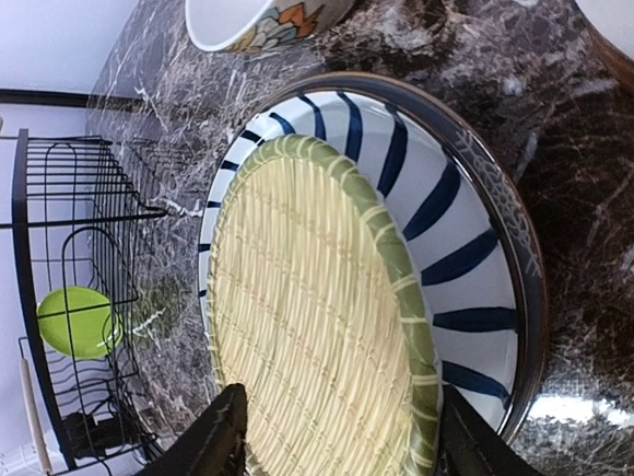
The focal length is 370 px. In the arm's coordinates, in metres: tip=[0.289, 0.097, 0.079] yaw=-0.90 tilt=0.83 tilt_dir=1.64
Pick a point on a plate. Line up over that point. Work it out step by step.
Plate: at (457, 210)
Going straight down, the gripper lands at: (432, 351)
Error right in the image ≈ 0.008 m
Error up in the image ≈ 0.052 m
Image right, in the arm's axes = (cos(yaw), sin(yaw)) = (cos(-0.90), sin(-0.90)) = (0.622, -0.783)
Image up, in the arm's axes = (-sin(yaw), cos(yaw)) = (0.783, 0.622)
Move = error right * image right + error up * image up = 0.008 * (0.622, -0.783) + 0.052 * (0.783, 0.622) = (0.046, 0.026) m
New position = tip + move = (0.289, 0.097) + (0.046, 0.026) = (0.335, 0.123) m
Length of the move = sqrt(0.046^2 + 0.026^2) = 0.053 m
Lined up before moving (within 0.02 m)? 0.053 >= 0.02, so no
